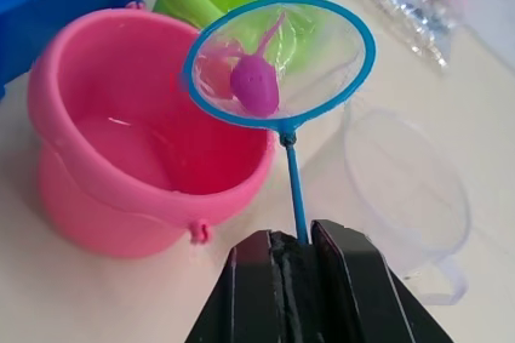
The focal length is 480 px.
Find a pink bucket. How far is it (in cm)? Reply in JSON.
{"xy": [171, 169], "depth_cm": 28.6}
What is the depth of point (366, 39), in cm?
18.2
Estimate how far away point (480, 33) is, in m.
0.684
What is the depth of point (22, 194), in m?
0.254
